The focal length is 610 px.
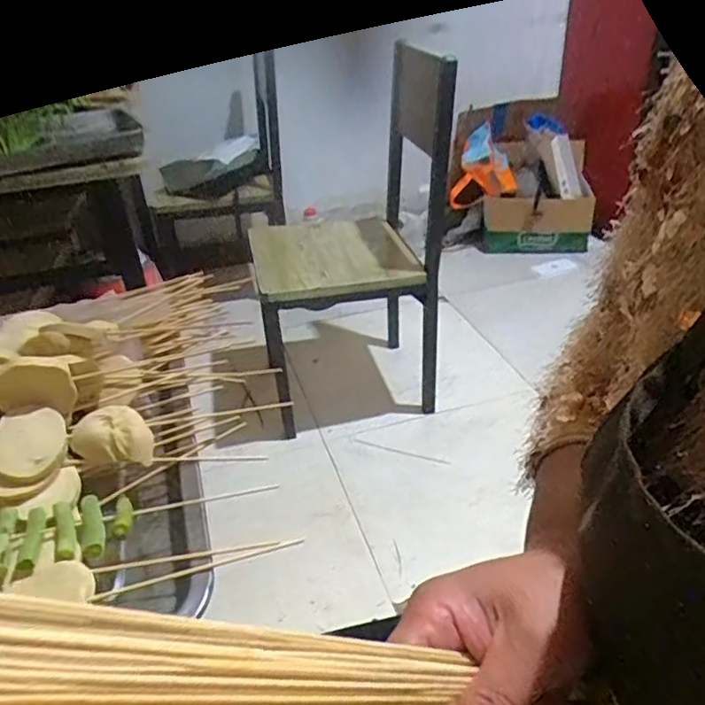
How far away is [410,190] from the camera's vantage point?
7.427 feet

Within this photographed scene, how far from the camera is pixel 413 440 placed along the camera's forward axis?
1.536 m

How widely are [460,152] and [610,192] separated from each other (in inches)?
29.52

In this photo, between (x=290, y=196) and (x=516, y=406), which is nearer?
(x=516, y=406)

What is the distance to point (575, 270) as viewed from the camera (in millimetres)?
2248

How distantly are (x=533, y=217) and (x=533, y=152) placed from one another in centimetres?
23.5

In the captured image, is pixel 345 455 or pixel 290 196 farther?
pixel 290 196

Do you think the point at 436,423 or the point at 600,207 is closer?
the point at 436,423

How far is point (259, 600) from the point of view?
1.175 metres

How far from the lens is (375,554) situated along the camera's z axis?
125.0 cm

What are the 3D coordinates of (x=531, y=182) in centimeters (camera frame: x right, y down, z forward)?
(65.7, -62.1, 224.3)

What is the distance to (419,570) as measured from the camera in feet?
3.873

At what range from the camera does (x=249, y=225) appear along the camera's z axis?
1.916 m

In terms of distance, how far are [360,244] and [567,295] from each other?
874 mm

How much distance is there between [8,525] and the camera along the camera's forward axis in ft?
1.072

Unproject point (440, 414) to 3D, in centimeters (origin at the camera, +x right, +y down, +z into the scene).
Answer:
(22.9, 16.2, 159.2)

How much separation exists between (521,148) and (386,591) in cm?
171.1

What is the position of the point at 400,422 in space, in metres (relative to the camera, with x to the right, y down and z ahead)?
(0.126, 0.182, 1.604)

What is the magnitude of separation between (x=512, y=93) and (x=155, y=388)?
1.220 metres

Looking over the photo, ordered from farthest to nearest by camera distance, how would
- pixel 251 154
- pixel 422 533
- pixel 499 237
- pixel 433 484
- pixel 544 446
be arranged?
pixel 499 237
pixel 251 154
pixel 433 484
pixel 422 533
pixel 544 446

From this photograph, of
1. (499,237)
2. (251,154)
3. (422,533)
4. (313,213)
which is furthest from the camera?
(499,237)

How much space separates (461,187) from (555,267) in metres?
0.476

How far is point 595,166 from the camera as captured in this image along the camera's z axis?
2.415 m
